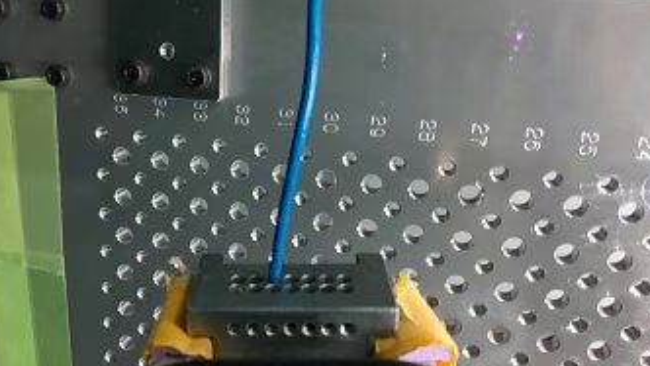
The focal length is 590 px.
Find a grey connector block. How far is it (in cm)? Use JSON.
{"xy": [294, 294], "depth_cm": 11.6}
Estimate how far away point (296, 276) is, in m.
0.122
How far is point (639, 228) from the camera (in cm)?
23.0
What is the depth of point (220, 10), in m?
0.246
